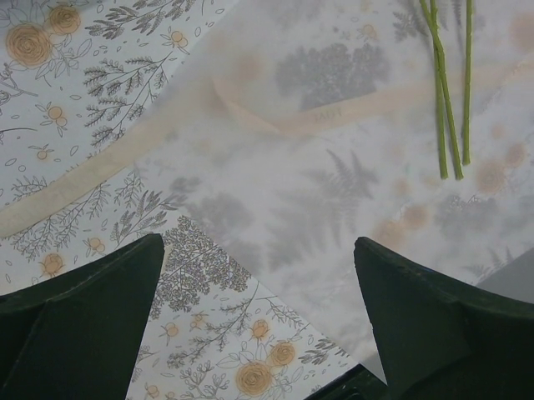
How far do the fingertips need to slide left or right to match up with the rose at 28,45 (cm)? Leave out the unit. Positive means right. -> -21.7
Tell me the along-axis distance from the gripper's tips to the rose at 28,45. Measure in cm. Leave out the unit. -> 22.5
